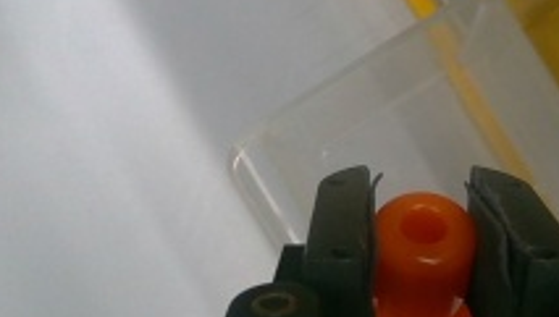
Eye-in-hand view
Length of the straight line joining the surface at (174, 9) and the surface at (234, 289) (inches)?
Roughly 6.7 inches

How far is the surface at (363, 14) from where the picture was taken (inches)?
Roughly 13.5 inches

how far is the surface at (394, 14) from the surface at (11, 192) in real life
Answer in inches.
Roughly 9.9 inches

From the surface at (206, 153), how far is the surface at (363, 14) (inches)?
Roughly 4.9 inches

